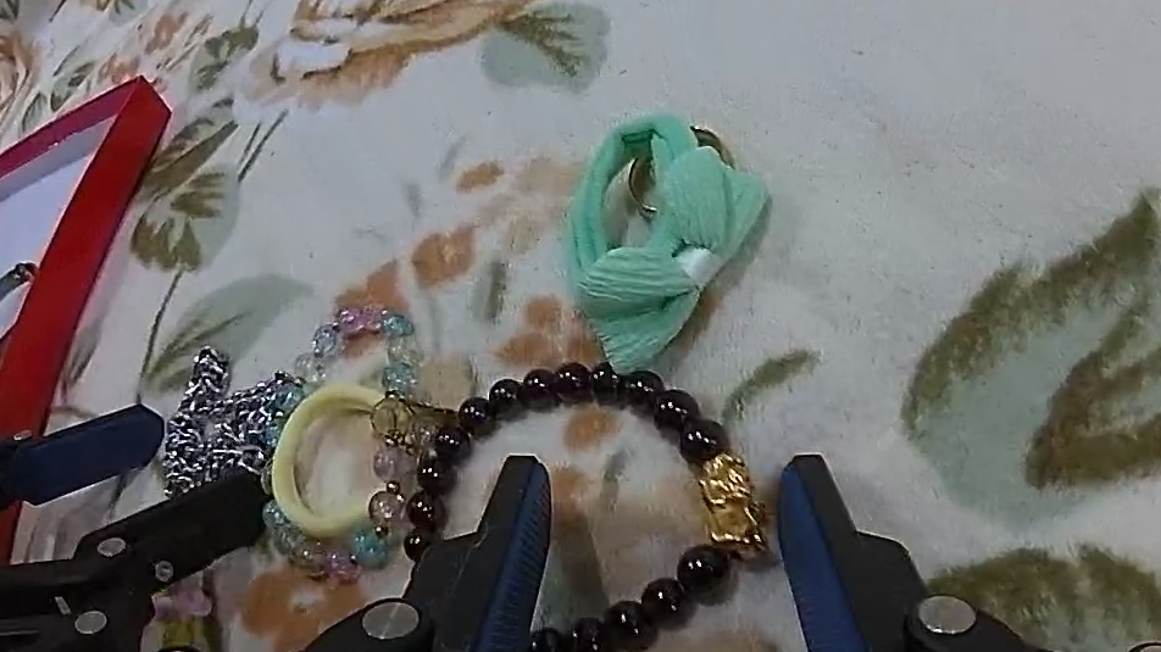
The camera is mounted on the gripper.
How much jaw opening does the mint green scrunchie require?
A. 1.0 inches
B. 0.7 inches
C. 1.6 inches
C
